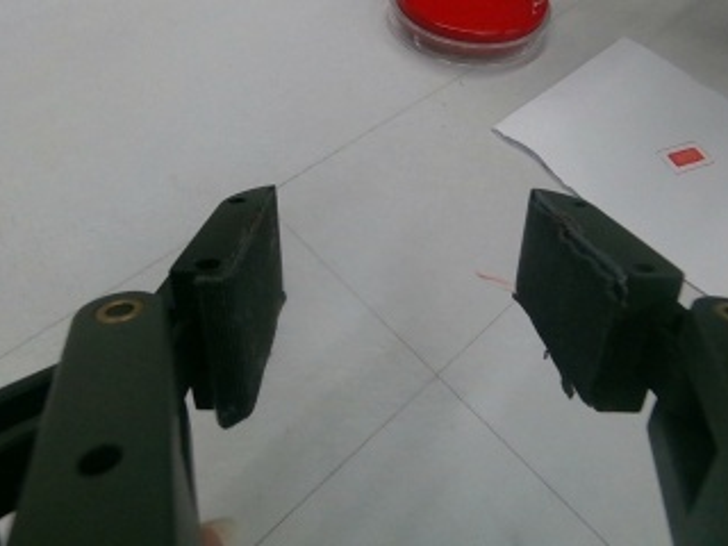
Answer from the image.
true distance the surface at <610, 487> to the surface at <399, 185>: 12.4cm.
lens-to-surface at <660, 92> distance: 22.9cm.
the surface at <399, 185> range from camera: 19.3cm.
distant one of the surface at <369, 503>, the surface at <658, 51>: The surface at <658, 51>.
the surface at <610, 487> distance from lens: 13.9cm.
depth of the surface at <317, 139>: 20.5cm.
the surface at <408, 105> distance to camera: 21.7cm.
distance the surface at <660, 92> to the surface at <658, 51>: 3.5cm.
